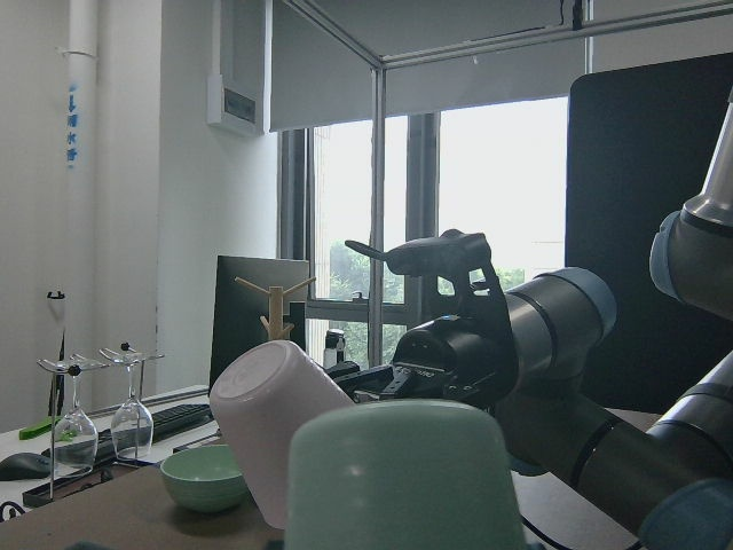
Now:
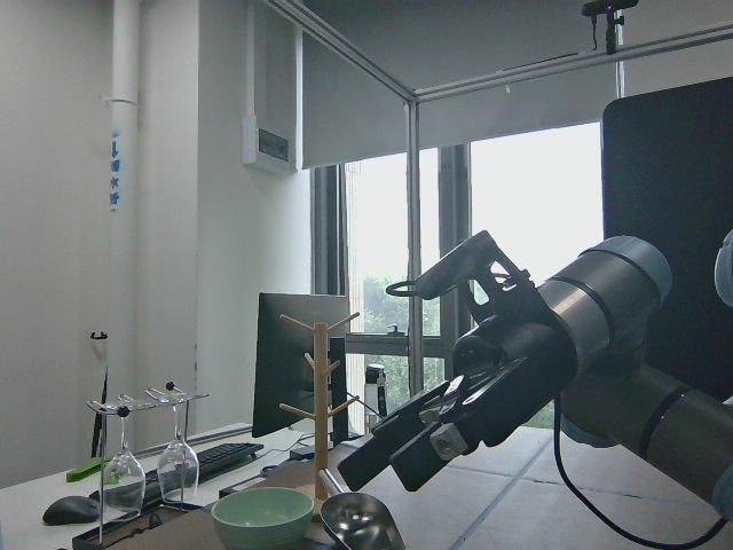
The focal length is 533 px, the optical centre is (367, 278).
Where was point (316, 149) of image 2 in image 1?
[284, 112]
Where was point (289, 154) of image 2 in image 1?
[256, 115]
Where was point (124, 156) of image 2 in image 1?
[82, 111]
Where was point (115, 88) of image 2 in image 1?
[72, 40]
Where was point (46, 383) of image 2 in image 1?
[0, 342]
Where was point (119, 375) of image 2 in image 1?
[77, 335]
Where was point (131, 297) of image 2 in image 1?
[89, 257]
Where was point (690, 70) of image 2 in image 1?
[655, 49]
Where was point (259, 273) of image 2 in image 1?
[223, 235]
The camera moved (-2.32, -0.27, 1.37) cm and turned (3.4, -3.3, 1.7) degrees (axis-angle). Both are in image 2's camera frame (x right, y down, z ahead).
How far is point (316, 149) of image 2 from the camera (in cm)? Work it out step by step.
Match in image 1: (284, 112)
Lens distortion: small
Corrected for the turn = (284, 112) rotated by (-3.4, 3.3, -1.7) degrees = (312, 149)
Parallax in x = 312 - 316 = -4 px, too small to triangulate
Depth by eye ≈ 305.7 cm
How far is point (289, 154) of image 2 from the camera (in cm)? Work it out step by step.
Match in image 1: (256, 115)
Lens distortion: small
Corrected for the turn = (256, 115) rotated by (-3.4, 3.3, -1.7) degrees = (285, 153)
Parallax in x = 285 - 289 = -4 px, too small to triangulate
Depth by eye ≈ 301.1 cm
